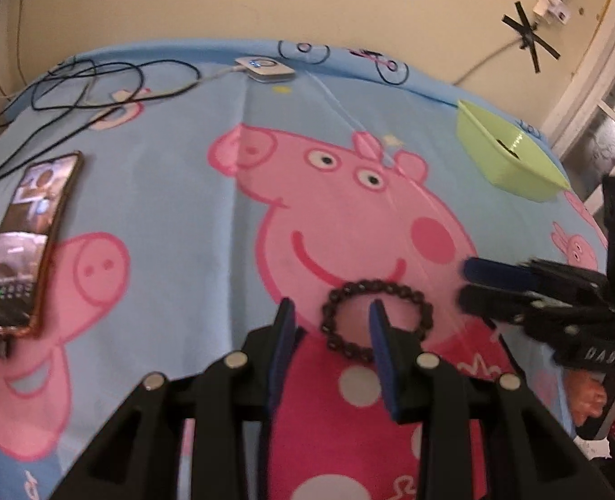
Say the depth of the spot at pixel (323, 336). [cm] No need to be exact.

15

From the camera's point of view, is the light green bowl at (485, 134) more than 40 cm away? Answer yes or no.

No.

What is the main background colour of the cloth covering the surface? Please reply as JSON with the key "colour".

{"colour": "light blue"}

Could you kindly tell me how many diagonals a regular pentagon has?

A regular pentagon has five diagonals.

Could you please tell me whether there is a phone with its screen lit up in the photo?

Yes, a phone with a lit screen is lying at the left side.

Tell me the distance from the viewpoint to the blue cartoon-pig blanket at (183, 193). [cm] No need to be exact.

18

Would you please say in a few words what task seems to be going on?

Picking up a beaded bracelet

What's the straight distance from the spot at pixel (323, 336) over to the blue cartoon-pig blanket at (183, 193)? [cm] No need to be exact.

14

